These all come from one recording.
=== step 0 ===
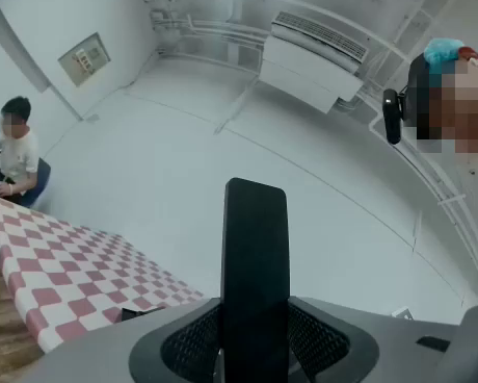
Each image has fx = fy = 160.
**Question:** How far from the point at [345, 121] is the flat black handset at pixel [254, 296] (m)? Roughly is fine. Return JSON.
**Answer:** {"estimate_m": 2.3}

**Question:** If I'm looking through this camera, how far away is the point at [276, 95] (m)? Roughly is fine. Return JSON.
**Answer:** {"estimate_m": 1.9}

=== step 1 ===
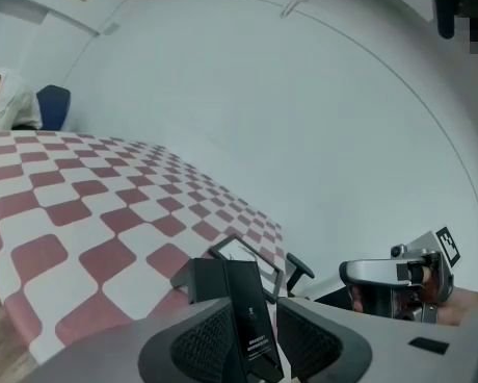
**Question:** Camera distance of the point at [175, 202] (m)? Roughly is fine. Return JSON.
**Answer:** {"estimate_m": 0.5}

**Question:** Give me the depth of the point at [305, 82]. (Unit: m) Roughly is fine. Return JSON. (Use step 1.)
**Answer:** {"estimate_m": 0.8}

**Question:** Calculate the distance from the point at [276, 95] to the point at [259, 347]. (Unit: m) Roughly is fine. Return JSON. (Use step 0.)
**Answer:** {"estimate_m": 2.3}

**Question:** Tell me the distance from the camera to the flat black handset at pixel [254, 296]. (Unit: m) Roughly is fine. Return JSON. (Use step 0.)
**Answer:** {"estimate_m": 0.1}

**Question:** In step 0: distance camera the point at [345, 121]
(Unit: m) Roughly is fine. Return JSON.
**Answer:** {"estimate_m": 1.7}

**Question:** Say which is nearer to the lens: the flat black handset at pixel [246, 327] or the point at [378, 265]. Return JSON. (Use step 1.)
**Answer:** {"estimate": "point at [378, 265]"}

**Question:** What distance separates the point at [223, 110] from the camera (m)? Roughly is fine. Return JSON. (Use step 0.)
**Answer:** {"estimate_m": 1.7}

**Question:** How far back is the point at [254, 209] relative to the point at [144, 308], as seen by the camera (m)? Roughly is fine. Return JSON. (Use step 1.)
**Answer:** {"estimate_m": 0.8}

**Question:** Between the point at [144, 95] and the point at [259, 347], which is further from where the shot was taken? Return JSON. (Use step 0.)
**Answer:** {"estimate": "point at [144, 95]"}

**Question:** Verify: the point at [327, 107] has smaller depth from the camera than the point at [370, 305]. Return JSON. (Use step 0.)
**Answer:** {"estimate": false}

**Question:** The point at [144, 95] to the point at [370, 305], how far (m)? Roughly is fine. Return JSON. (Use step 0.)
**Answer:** {"estimate_m": 3.5}

